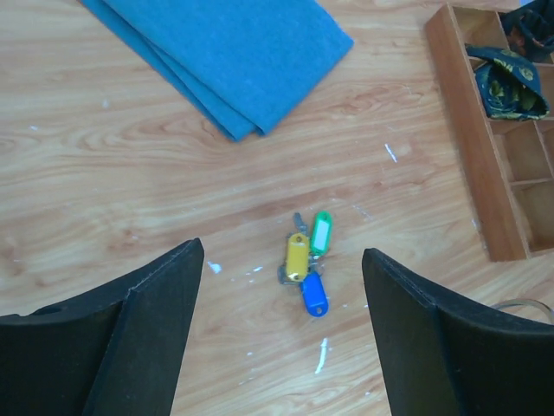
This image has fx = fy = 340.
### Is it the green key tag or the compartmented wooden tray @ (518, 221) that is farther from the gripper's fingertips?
the compartmented wooden tray

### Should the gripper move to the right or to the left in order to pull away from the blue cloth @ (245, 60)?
right

